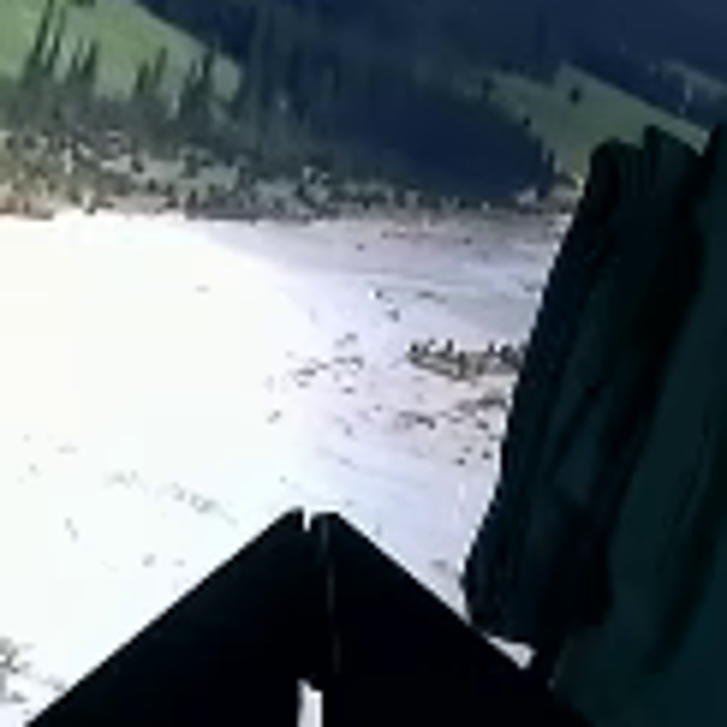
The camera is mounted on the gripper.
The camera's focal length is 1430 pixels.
In this image, the depth of the spot at <437, 217> is roughly 45 cm.
In this image, the depth of the spot at <479, 408> is roughly 47 cm.
In this image, the depth of the spot at <62, 372> is roughly 41 cm.
In this image, the depth of the spot at <110, 503> is roughly 42 cm.
